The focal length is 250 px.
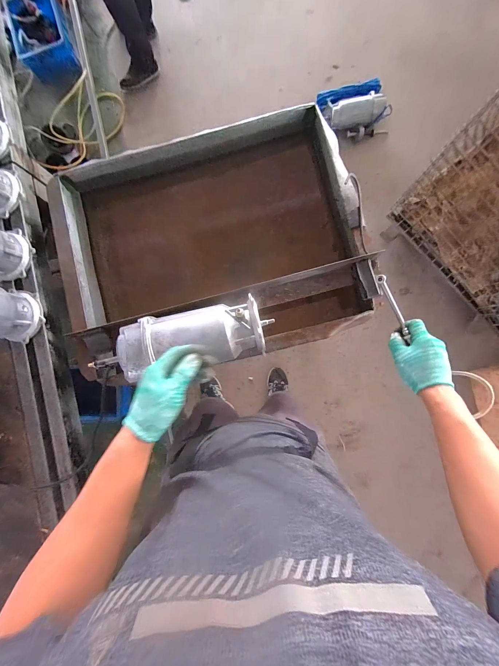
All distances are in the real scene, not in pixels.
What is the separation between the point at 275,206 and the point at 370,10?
5.882ft

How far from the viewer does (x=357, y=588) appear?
0.599 ft

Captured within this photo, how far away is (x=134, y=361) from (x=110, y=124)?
181.6 cm

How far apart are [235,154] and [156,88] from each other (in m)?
1.380

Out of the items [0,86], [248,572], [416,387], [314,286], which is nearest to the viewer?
[248,572]

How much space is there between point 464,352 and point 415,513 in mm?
896

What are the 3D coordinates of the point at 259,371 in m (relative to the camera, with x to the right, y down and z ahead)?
(0.058, 0.224, 1.430)

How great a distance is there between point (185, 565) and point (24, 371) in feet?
2.223

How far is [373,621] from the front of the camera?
0.544 feet

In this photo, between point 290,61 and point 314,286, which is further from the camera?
point 290,61

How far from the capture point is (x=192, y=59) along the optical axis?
5.194 ft

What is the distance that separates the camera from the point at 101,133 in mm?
1319

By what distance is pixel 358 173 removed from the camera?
4.674 ft

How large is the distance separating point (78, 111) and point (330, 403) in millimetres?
2256

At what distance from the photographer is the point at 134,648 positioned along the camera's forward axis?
161 mm

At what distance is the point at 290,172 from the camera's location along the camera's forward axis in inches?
29.09

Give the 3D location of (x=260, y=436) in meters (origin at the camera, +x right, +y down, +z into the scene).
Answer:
(0.020, 0.182, 0.438)

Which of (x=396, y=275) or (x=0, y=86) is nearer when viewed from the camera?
(x=0, y=86)

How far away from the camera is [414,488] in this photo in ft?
4.015

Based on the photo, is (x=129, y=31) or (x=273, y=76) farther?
(x=273, y=76)

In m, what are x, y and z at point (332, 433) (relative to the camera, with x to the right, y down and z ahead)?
(0.467, 0.568, 1.399)

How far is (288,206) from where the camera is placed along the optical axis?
30.85 inches

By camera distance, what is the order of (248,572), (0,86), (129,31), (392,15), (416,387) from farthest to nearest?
1. (392,15)
2. (129,31)
3. (0,86)
4. (416,387)
5. (248,572)
